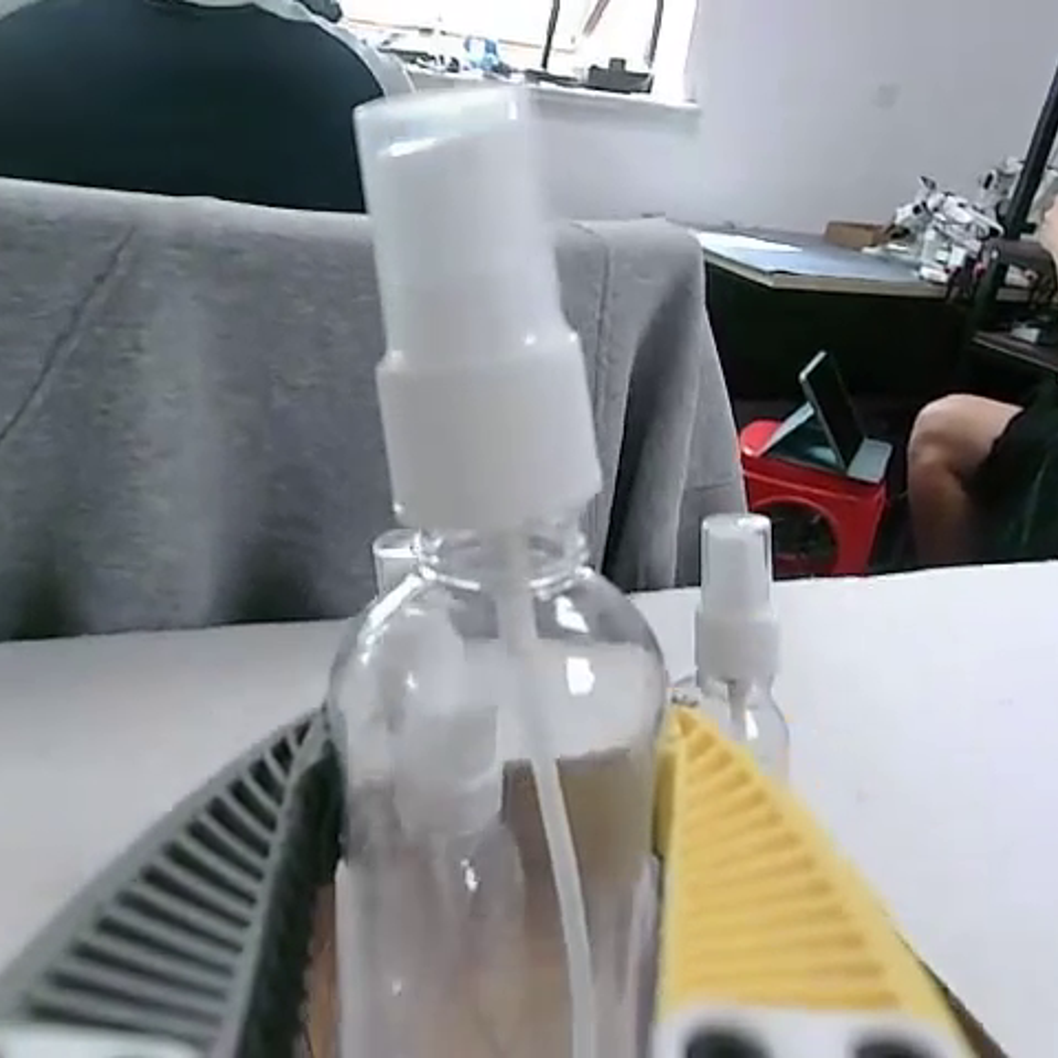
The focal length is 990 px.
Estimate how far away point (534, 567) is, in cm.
11.0
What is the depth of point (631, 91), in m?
2.229
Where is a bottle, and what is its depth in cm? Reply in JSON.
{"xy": [735, 622], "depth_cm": 26.8}
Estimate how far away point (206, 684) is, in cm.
43.6
